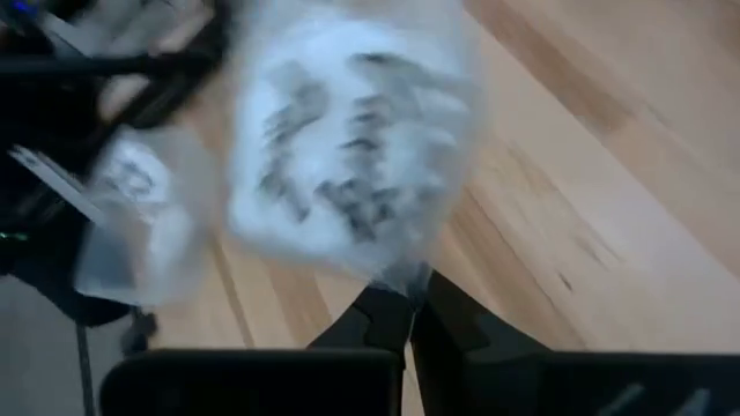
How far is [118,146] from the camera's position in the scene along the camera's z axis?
0.439 metres

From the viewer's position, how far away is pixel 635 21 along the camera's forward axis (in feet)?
0.945

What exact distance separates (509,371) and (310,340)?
0.326 metres

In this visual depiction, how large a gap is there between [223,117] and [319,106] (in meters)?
0.433

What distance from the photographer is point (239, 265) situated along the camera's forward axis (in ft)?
1.331

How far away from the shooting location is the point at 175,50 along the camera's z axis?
482 mm

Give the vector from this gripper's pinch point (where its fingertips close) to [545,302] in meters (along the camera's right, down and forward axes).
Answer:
(0.116, 0.048, 0.160)

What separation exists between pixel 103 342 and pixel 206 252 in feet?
5.849

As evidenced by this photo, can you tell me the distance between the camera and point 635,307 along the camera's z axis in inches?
9.64

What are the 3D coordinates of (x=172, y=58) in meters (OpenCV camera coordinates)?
(-0.252, -0.194, 0.477)

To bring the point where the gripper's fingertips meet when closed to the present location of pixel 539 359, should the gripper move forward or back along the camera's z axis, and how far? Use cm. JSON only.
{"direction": "back", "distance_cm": 7.2}

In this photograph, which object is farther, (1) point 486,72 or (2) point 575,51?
(1) point 486,72

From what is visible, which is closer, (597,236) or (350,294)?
(597,236)

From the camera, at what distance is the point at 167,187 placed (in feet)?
1.353

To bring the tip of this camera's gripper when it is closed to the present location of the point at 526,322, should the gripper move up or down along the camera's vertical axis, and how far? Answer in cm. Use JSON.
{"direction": "down", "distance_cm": 6.4}

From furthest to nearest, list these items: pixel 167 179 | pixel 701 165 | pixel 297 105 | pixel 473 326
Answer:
pixel 167 179, pixel 701 165, pixel 297 105, pixel 473 326

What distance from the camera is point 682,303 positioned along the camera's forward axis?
0.235m

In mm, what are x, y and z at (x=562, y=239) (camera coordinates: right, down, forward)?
(141, 22, 274)

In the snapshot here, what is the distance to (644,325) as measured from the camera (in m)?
0.241

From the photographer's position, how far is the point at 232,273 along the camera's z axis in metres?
0.407

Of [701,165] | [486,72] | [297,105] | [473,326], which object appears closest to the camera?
[473,326]

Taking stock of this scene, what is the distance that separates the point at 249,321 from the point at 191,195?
0.512 ft

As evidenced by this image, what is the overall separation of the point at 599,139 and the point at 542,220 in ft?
0.241

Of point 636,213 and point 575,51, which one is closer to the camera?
point 636,213

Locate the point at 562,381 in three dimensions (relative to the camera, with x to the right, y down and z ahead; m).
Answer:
(0.018, 0.016, 0.035)

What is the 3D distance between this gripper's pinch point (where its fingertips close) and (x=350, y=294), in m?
0.238

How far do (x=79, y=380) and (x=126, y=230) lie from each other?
1.861 meters
